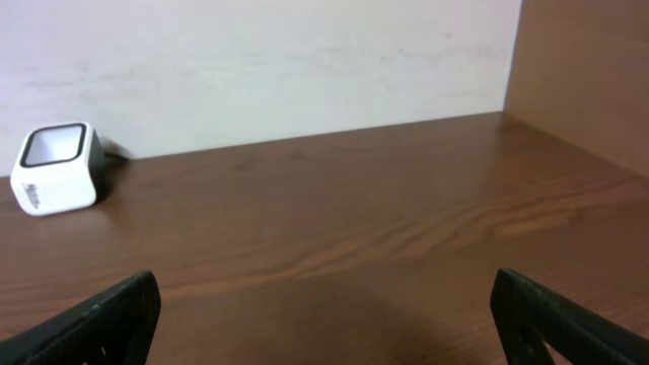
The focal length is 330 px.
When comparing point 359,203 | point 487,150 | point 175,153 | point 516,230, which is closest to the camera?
point 516,230

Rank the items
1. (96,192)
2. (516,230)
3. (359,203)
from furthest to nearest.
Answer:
(96,192) > (359,203) > (516,230)

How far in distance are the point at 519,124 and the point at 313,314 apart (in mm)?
513

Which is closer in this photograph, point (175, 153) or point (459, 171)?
point (459, 171)

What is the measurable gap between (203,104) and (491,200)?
0.447 metres

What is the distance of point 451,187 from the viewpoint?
1.370ft

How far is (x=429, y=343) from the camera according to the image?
241 millimetres

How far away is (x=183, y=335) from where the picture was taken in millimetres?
263

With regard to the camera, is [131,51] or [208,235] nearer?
[208,235]

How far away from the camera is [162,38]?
48.1 cm

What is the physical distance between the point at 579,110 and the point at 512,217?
0.838 feet

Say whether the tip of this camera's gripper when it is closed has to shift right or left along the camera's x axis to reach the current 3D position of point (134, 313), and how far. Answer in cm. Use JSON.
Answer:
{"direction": "left", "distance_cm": 4.5}

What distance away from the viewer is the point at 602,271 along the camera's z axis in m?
0.285

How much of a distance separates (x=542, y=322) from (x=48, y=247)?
47.2cm

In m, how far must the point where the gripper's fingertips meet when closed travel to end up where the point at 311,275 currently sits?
0.220

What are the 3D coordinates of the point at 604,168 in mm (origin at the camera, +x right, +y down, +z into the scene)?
(375, -16, 431)

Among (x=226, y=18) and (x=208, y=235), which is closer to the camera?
(x=208, y=235)

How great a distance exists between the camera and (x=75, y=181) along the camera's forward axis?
1.371 feet

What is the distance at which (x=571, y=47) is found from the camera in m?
0.478

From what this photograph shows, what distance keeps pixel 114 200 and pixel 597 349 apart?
51.7 centimetres

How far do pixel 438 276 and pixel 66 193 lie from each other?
18.06 inches

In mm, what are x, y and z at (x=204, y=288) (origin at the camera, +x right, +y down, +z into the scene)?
(-108, 99, 303)

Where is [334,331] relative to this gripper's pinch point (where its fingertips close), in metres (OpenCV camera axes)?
(0.010, 0.082, 0.161)

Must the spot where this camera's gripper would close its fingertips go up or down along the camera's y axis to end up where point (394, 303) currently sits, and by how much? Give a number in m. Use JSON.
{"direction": "down", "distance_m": 0.067}

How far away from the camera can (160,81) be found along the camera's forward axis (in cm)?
50.9

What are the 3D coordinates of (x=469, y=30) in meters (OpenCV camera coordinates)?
(0.248, -0.253, 0.549)

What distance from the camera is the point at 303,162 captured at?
1.659 ft
